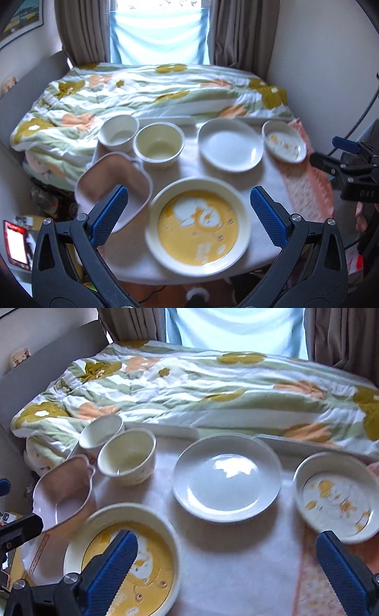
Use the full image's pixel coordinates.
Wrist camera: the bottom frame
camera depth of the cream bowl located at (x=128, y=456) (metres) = 0.429
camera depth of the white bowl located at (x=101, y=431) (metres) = 0.497
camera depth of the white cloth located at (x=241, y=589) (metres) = 0.241
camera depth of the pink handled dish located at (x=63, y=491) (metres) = 0.408
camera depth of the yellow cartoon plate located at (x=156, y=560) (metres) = 0.289
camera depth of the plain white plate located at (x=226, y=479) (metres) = 0.370
